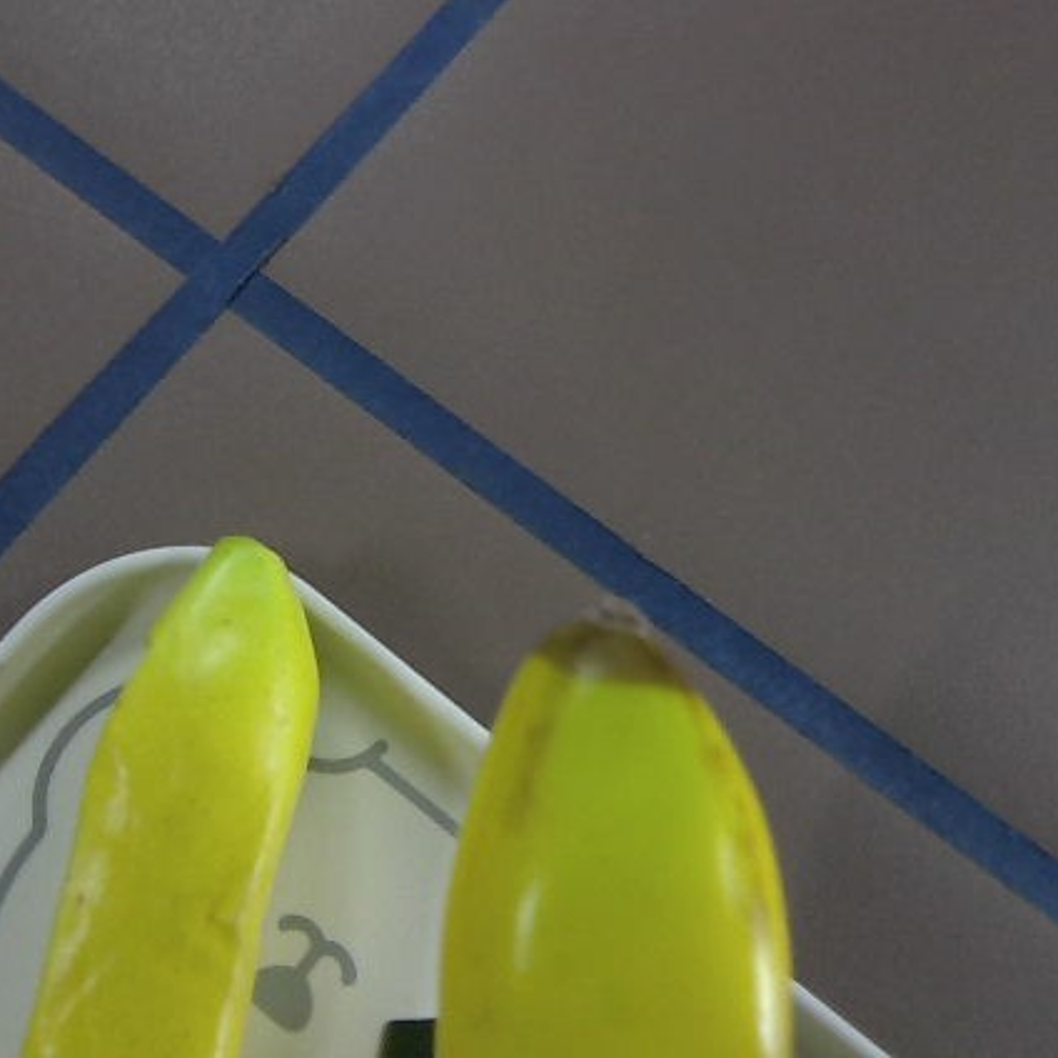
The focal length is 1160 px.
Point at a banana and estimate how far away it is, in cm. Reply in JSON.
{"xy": [190, 784], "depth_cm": 16.8}
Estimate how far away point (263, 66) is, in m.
0.242
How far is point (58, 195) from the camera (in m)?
0.230
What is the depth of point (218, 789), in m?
0.169
